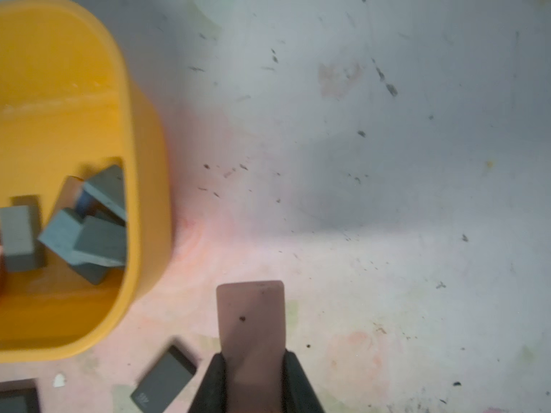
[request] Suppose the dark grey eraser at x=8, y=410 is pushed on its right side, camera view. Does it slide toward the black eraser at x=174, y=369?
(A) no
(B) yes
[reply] A
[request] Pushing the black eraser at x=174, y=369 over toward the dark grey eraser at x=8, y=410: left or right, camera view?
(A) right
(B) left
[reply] B
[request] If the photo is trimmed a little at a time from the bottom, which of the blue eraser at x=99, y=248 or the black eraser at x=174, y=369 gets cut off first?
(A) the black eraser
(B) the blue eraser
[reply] A
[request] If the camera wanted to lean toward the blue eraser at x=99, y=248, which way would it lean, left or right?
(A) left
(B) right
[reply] A
